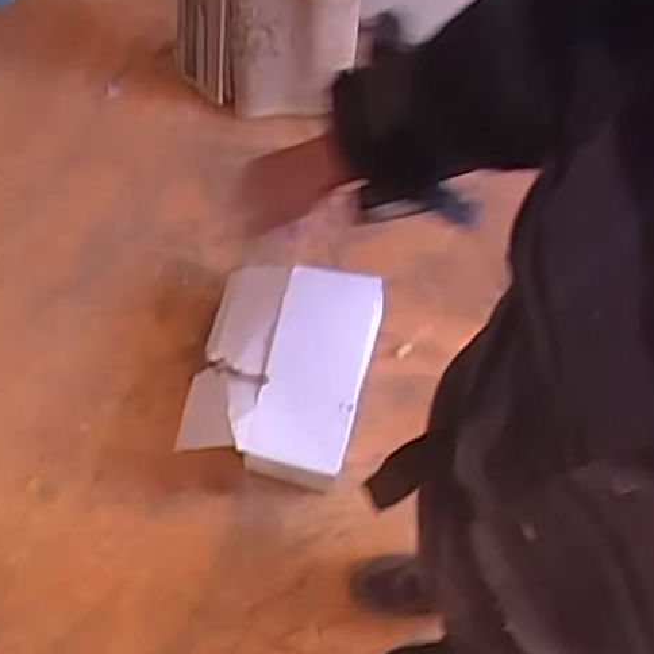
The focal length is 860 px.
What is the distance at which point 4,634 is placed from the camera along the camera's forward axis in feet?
4.486

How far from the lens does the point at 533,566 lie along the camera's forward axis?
39.8cm

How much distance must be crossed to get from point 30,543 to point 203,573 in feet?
0.985

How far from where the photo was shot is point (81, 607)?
4.584ft

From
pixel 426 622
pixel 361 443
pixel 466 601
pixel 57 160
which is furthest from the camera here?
pixel 57 160

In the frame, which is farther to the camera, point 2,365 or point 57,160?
point 57,160

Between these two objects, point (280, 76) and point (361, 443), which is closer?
point (361, 443)

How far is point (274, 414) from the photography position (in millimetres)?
1418

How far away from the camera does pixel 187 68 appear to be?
1754 mm

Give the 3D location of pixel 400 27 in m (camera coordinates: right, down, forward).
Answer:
(0.147, -0.603, 1.779)

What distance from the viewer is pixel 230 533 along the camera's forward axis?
1456mm

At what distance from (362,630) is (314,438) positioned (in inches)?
12.93

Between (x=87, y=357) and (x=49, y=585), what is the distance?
407mm

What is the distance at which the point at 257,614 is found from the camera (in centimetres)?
140.8

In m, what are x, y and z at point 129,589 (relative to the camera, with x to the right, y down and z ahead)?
(-0.334, 0.444, 1.414)

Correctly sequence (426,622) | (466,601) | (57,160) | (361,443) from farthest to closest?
1. (57,160)
2. (361,443)
3. (426,622)
4. (466,601)

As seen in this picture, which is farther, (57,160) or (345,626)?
(57,160)

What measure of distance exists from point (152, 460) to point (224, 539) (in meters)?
0.193

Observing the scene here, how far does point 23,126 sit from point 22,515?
0.800 meters

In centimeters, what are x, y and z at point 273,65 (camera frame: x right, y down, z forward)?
(-10.8, -52.1, 174.0)

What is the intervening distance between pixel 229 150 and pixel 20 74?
1.493 ft

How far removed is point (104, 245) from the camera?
174.3cm

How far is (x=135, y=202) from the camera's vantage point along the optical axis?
177.0cm
